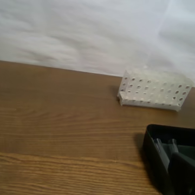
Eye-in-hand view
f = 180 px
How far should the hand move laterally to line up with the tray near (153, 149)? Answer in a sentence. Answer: Measured left/right from the fingertips, the tray near (153, 149) sits 12.0 cm right.
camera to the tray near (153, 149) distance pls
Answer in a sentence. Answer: The camera sees the tray near (153, 149) at a depth of 30.3 cm.
